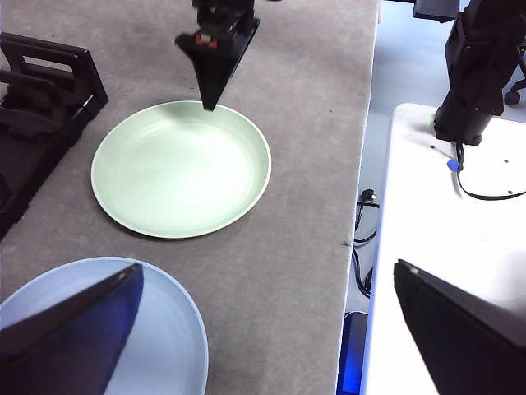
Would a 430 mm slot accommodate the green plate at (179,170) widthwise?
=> Yes.
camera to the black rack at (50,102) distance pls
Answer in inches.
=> 17.9 in.
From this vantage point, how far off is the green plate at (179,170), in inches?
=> About 17.6 in from the camera.
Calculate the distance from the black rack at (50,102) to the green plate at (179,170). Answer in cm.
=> It's about 17.8 cm.
